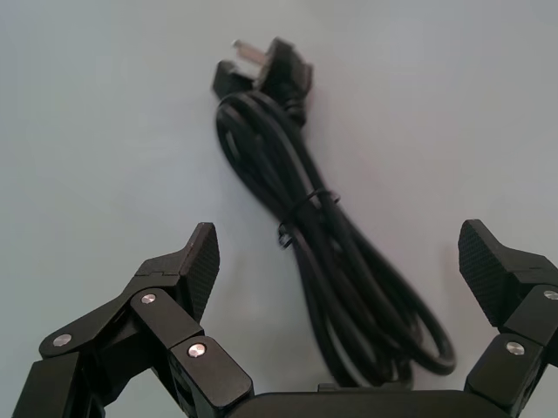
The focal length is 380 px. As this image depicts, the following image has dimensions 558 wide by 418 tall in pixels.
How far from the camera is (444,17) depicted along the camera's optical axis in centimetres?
26.7

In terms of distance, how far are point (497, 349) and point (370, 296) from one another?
0.102 metres

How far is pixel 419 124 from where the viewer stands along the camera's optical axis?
243 millimetres

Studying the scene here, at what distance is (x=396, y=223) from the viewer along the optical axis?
0.226 meters

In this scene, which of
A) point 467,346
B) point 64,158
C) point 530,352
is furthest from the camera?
point 64,158

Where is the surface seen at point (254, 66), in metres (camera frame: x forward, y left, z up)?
(0.294, 0.018, 0.109)

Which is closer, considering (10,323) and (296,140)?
(296,140)

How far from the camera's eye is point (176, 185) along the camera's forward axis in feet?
0.910

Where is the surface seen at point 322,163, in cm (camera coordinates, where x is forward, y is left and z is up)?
(25.3, -2.9, 3.1)

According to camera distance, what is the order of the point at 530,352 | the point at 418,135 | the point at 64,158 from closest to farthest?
the point at 530,352
the point at 418,135
the point at 64,158

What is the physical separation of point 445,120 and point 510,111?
0.040m

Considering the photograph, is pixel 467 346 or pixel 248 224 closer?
pixel 467 346

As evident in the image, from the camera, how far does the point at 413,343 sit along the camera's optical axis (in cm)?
17.3

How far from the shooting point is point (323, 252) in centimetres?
19.2

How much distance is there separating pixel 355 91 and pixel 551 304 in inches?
8.00

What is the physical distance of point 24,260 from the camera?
0.944ft

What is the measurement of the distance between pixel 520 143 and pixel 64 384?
0.251 metres

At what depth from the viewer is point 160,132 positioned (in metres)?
0.297

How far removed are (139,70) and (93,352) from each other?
0.278m

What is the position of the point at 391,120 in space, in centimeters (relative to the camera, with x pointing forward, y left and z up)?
(25.0, -7.6, 6.0)

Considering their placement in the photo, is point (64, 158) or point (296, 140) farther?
point (64, 158)

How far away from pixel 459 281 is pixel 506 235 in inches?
1.49

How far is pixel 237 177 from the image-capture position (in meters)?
0.267
